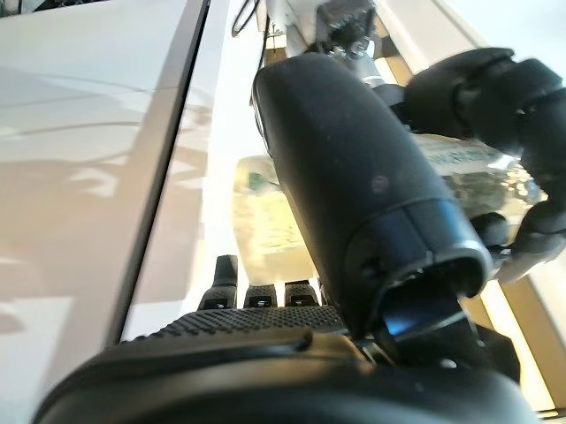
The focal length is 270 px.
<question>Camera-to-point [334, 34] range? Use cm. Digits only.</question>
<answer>19</answer>
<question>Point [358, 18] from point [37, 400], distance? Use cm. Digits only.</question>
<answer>36</answer>
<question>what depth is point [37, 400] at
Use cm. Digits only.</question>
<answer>20</answer>
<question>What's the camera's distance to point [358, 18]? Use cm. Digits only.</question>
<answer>18</answer>
